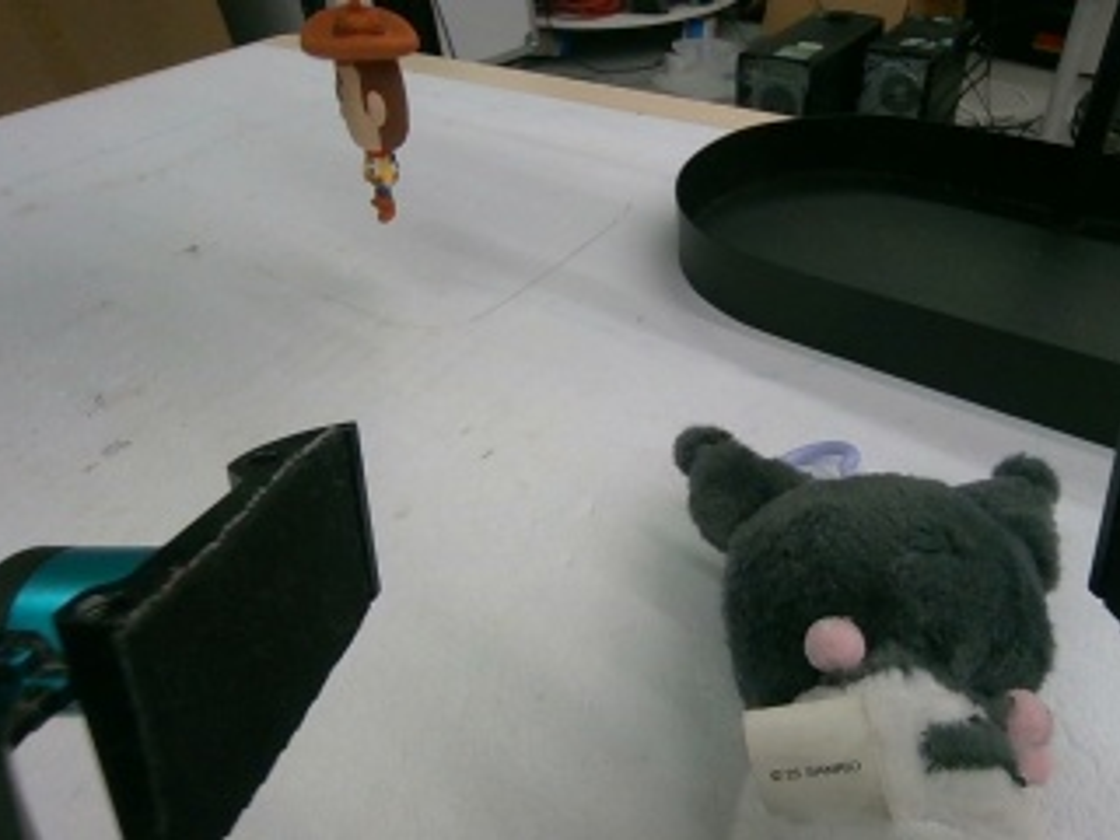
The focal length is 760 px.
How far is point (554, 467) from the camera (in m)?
0.235
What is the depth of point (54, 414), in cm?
26.8
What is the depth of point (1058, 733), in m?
0.166
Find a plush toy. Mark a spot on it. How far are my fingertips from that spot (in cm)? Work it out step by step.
Where the fingertips would meet: pixel (710, 463), depth ≈ 11.2 cm
Plush toy: pixel (890, 575), depth ≈ 13.4 cm
Ahead = object depth − fingertip depth = 13.4 − 11.2 = 2.2 cm
Right of the fingertips ≈ 3.4 cm
Down from the fingertips ≈ 2.1 cm
Distance = √(ahead² + right² + down²) = √(2.2² + 3.4² + 2.1²) = 4.6 cm
